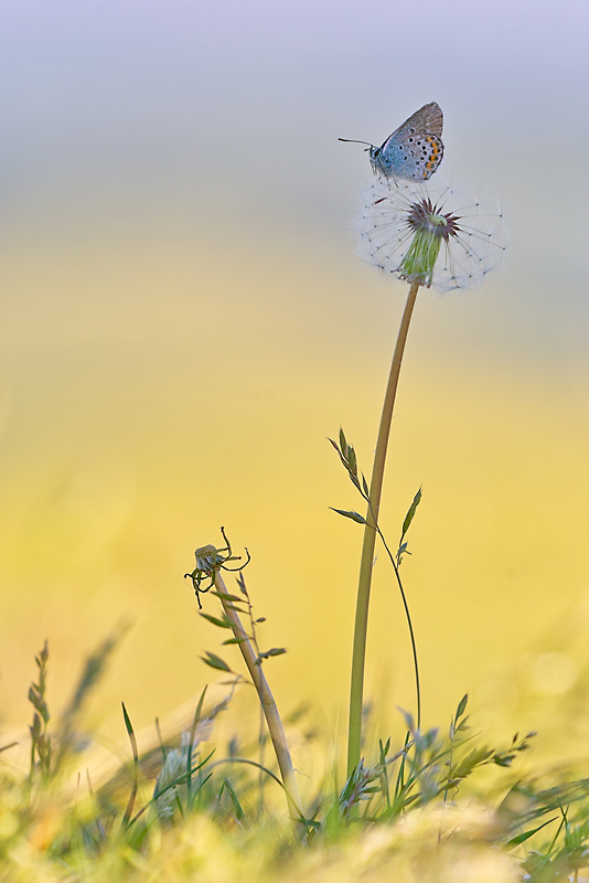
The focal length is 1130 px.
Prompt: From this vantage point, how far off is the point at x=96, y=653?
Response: 21 cm

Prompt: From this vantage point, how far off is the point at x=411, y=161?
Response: 27 cm

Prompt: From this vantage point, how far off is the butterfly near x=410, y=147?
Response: 28 cm

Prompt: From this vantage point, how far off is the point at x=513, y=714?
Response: 18 cm

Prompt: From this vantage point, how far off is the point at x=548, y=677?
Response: 18 cm

